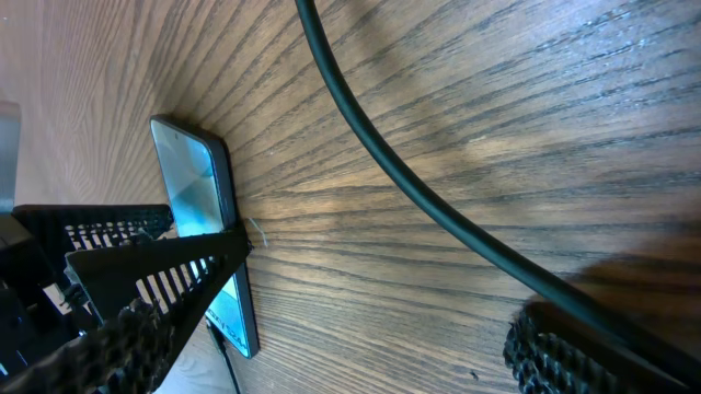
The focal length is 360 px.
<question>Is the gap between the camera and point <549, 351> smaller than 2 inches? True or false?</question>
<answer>False</answer>
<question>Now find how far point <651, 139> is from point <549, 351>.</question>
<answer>1.9 inches</answer>
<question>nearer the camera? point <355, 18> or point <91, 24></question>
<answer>Point <355, 18></answer>
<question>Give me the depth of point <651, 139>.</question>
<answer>2.6 inches</answer>
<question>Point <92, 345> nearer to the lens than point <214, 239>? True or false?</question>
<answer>True</answer>
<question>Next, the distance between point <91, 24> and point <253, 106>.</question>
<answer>7.3 inches</answer>
